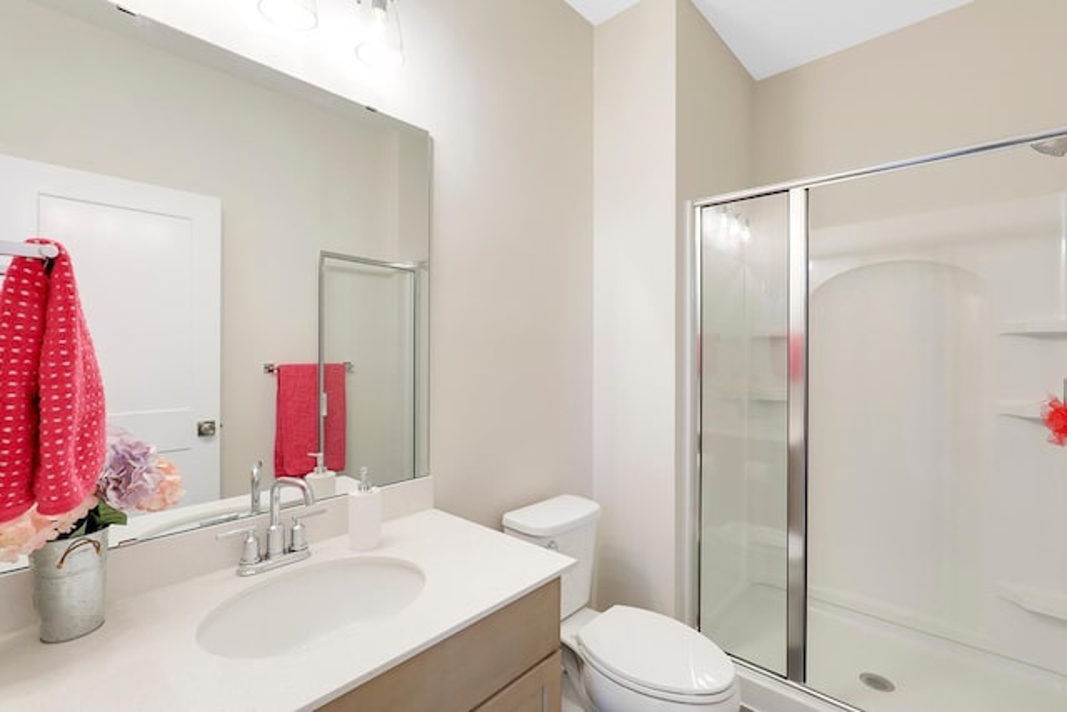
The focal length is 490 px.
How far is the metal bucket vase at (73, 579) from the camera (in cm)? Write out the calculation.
Opposite edges: (68, 538), (68, 641)
True size ≈ 16.3 cm
Size in the image = 641 - 538 = 103 px
Distance from the camera = focal length * true size / size in the image = 490 * 16.3 / 103 = 77.5 cm
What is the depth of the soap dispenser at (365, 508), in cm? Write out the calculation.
Opposite edges: (364, 466), (363, 551)
True size ≈ 20.1 cm
Size in the image = sqrt((364 - 363)^2 + (551 - 466)^2) = 85 px
Distance from the camera = focal length * true size / size in the image = 490 * 20.1 / 85 = 115.9 cm
